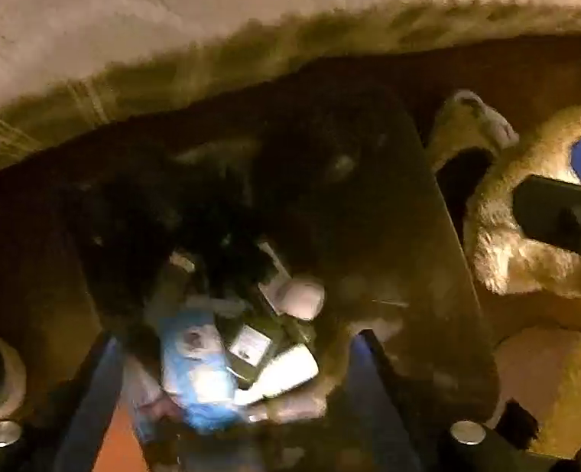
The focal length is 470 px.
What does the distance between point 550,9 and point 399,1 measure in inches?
4.34

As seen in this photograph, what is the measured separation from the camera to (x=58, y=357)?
0.38m

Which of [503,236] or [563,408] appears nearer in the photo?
[563,408]

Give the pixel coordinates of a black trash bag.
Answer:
(392,219)

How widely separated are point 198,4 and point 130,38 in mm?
18

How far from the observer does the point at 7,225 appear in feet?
1.24

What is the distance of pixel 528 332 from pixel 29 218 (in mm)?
562

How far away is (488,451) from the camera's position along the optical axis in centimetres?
7.5

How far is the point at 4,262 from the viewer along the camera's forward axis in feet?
1.23

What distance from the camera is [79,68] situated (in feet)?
0.33

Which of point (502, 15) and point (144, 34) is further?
point (502, 15)

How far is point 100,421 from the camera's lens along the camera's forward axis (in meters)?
0.09

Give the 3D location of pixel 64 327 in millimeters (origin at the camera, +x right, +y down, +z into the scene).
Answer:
(-202, 84, 386)

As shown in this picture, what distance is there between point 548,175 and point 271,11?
290 mm

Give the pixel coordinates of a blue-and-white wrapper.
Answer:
(195, 373)

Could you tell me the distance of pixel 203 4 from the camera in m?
0.10

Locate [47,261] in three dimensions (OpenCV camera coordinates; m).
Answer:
(-0.219, 0.024, 0.387)

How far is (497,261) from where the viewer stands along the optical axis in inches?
15.05

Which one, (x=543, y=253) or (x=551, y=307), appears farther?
(x=551, y=307)
